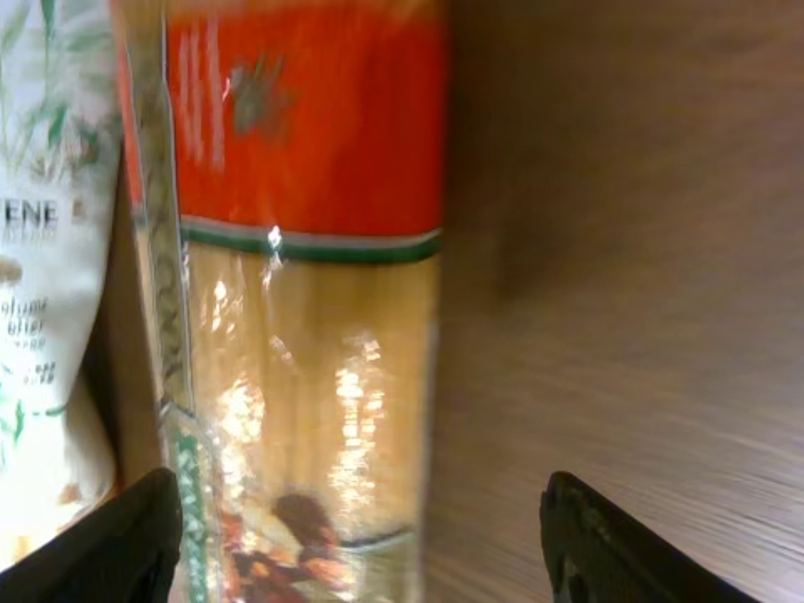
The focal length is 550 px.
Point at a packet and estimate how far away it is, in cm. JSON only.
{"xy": [283, 91], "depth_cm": 10.4}
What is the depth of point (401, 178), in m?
0.108
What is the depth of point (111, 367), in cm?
21.6
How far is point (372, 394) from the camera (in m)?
0.119
